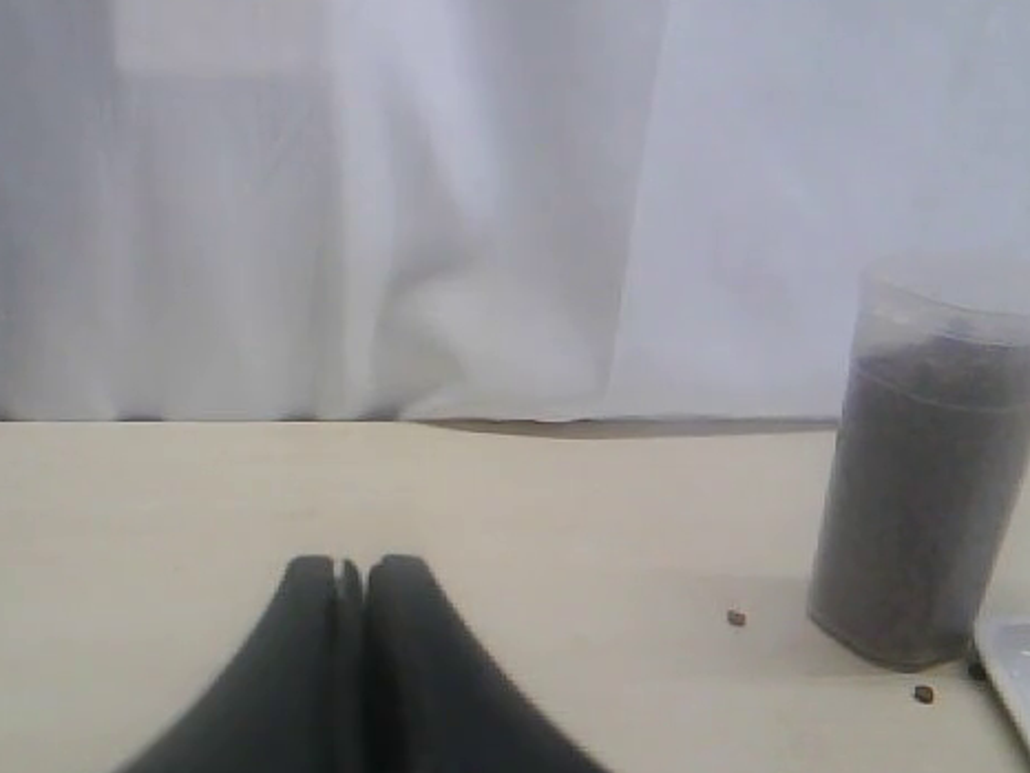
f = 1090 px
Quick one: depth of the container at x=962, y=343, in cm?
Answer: ~43.8 cm
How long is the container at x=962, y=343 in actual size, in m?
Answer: ~0.186 m
